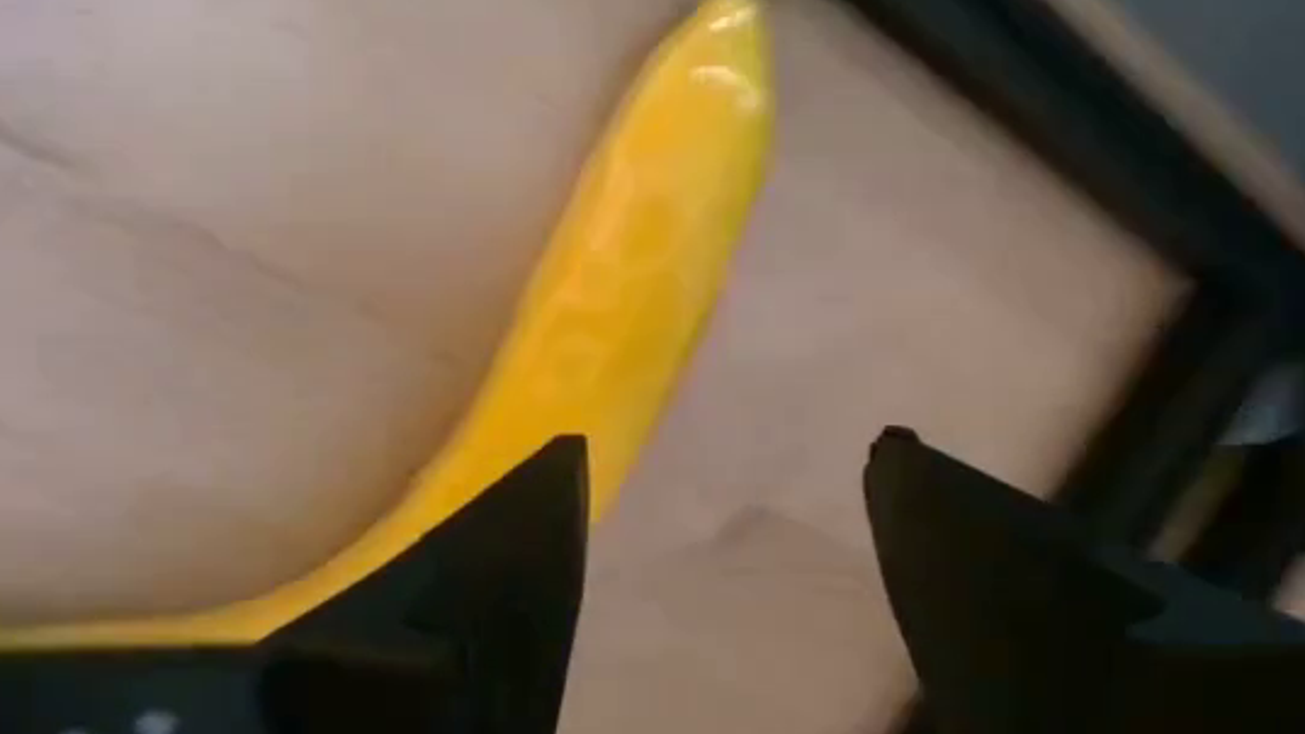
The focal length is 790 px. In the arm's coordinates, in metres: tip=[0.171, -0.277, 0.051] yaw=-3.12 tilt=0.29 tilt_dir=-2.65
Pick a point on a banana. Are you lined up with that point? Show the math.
Banana: pixel (586, 339)
Where the gripper would land: (636, 367)
Gap right in the image ~ -0.010 m
Gap up in the image ~ 0.006 m
Image right, in the arm's axes = (cos(yaw), sin(yaw)) = (cos(-3.12), sin(-3.12)) = (-1.000, -0.022)
Image up, in the arm's axes = (-sin(yaw), cos(yaw)) = (0.022, -1.000)
Move = gap right * image right + gap up * image up = -0.010 * (-1.000, -0.022) + 0.006 * (0.022, -1.000) = (0.010, -0.006) m
Goal = tip + move = (0.171, -0.277) + (0.010, -0.006) = (0.181, -0.283) m
Length of the move = sqrt(0.010**2 + (-0.006)**2) = 0.012 m
Lined up (within 0.02 m)? 0.012 < 0.02, so yes
